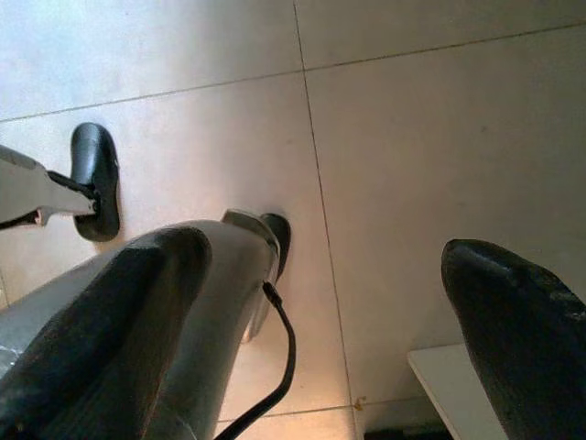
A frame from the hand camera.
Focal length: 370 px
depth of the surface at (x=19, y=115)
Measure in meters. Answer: Close to 0.591 meters.
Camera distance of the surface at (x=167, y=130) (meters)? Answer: 0.578 meters or so.
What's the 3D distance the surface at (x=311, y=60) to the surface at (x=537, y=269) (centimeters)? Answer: It comes to 54.8 centimeters.
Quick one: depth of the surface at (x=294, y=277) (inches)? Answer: Approximately 23.7 inches.
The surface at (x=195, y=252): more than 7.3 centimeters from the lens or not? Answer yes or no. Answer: Yes.
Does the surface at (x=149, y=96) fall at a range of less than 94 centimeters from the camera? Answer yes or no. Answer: Yes.
